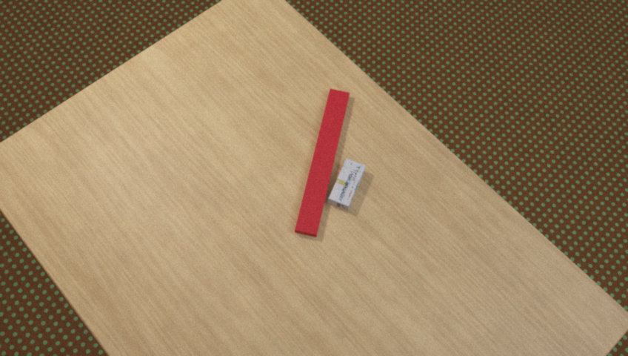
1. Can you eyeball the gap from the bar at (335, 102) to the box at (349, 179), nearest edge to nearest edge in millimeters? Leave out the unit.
5
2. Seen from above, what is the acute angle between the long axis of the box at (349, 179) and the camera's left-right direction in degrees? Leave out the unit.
67
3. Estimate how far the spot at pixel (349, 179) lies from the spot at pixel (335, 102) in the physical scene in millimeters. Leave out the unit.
140
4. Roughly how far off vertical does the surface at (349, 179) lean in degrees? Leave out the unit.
90
